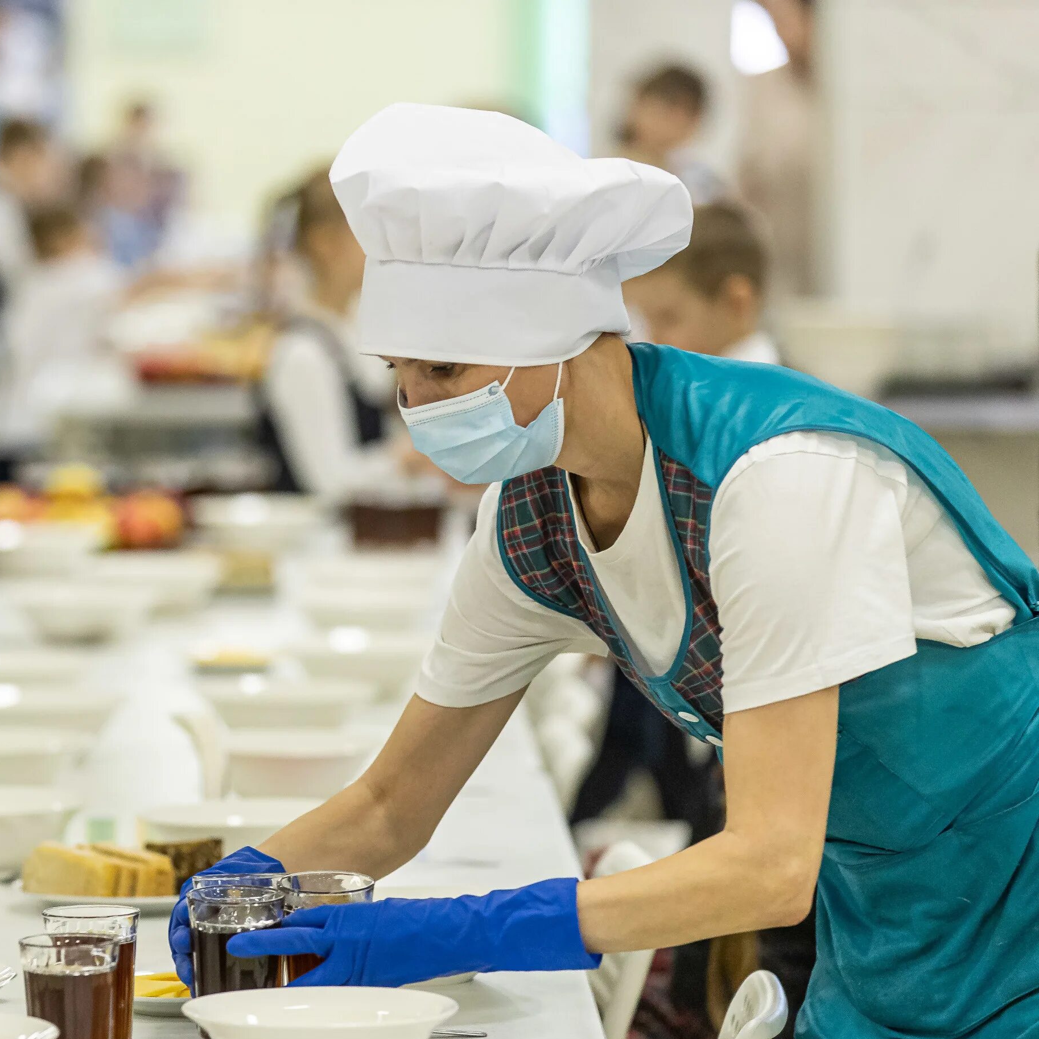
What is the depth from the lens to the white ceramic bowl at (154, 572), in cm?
835.7
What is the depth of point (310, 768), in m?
5.099
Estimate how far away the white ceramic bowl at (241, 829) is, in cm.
457.7
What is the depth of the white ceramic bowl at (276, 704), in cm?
590.0
